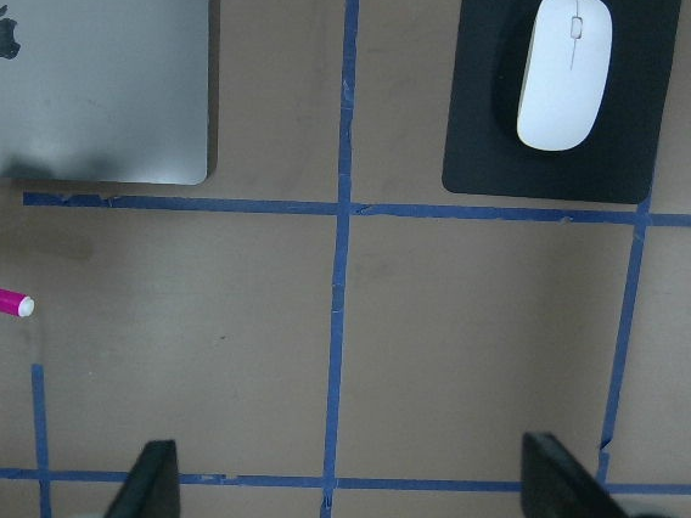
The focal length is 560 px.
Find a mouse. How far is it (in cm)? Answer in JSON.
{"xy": [571, 45], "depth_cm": 39.9}
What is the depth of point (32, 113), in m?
0.419
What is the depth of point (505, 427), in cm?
48.1
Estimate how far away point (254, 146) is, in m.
0.431
